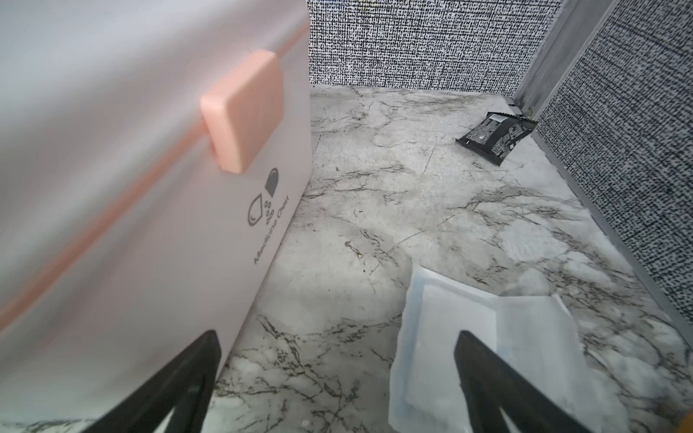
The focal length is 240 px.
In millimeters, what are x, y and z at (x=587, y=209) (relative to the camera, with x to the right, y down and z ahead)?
(250, 0, 242)

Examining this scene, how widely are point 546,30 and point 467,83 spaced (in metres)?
0.101

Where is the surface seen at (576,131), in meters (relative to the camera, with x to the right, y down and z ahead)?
(0.341, -0.104, 0.345)

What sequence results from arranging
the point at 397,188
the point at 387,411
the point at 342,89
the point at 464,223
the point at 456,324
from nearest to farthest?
the point at 387,411 < the point at 456,324 < the point at 464,223 < the point at 397,188 < the point at 342,89

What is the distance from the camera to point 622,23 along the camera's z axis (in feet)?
0.982

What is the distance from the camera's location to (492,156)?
286 millimetres

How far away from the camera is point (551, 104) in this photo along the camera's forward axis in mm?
373

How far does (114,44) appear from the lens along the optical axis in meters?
0.060

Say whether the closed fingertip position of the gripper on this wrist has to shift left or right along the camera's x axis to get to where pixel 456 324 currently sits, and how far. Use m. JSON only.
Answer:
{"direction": "right", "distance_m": 0.083}

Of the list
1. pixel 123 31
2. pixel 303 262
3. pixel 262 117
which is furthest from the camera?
pixel 303 262

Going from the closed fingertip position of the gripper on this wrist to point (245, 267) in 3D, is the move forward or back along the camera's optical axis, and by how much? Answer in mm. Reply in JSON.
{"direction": "forward", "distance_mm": 52}

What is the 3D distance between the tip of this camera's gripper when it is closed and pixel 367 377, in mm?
75

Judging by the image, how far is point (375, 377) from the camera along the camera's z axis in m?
0.151

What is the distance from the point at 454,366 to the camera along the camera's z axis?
0.506 feet

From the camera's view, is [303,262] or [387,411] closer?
[387,411]

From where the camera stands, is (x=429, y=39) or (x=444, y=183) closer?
(x=444, y=183)

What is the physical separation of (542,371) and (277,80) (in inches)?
8.84

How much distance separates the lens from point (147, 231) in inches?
3.08

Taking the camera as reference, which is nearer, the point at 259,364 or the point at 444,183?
the point at 259,364

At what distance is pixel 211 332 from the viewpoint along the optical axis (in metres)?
0.093

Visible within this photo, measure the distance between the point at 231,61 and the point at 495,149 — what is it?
305mm

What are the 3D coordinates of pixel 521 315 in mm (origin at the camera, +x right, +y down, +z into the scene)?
(133, 71, 175)

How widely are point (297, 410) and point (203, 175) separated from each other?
0.133 meters

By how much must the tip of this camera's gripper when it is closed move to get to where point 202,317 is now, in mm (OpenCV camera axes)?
(-66, -2, 22)

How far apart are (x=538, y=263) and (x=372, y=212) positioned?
0.473 feet

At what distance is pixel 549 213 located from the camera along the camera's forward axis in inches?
9.33

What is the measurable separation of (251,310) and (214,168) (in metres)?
0.114
